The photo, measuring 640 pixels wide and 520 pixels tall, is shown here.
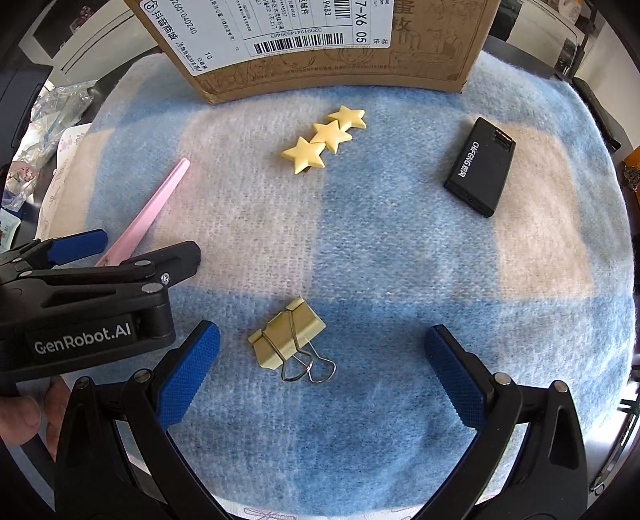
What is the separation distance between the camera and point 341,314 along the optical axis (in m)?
0.108

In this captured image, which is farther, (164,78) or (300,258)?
(164,78)

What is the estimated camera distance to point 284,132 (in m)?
0.132

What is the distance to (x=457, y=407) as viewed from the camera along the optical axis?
6.7cm

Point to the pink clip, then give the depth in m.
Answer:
(147, 211), 0.122 m

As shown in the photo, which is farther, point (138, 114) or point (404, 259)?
point (138, 114)

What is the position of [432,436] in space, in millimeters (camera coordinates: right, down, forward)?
(54, 89, 87)

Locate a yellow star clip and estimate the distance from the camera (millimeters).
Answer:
[324,138], 119 millimeters

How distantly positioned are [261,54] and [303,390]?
0.601 ft

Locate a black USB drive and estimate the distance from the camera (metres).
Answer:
[480, 166], 0.113 metres

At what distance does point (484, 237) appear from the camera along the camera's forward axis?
11.0 cm

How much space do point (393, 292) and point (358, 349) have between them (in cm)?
3.0

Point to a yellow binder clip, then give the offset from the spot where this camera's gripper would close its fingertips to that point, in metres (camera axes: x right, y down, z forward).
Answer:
[286,338], offset (-0.015, -0.002, -0.032)

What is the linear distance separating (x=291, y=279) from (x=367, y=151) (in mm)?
79

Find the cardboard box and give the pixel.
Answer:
(320,40)

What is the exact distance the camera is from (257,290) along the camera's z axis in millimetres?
114

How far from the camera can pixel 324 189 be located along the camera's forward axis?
0.122 meters

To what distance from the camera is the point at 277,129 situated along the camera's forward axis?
0.132 metres

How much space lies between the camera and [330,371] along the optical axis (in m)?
0.102

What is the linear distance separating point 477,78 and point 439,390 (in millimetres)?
218

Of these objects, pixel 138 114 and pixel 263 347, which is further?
pixel 138 114

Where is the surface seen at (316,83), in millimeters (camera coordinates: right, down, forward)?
(-3, -115, 137)
